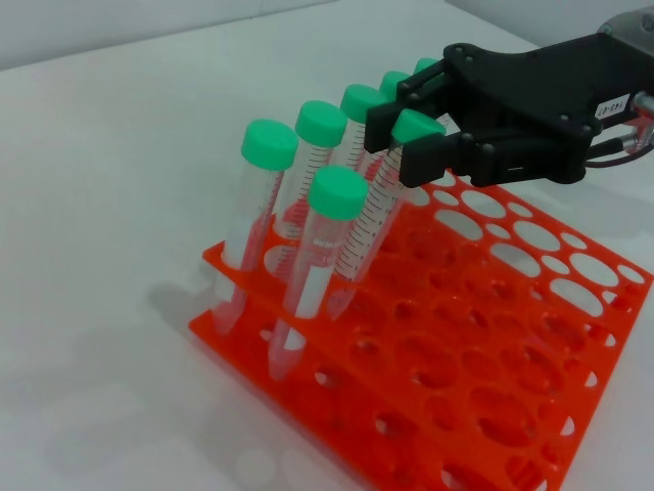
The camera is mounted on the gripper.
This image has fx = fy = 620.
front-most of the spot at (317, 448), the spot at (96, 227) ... the spot at (317, 448)
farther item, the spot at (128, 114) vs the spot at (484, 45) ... the spot at (484, 45)
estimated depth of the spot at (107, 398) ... 10 in
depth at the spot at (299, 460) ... 10 in
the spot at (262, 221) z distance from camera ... 10 in
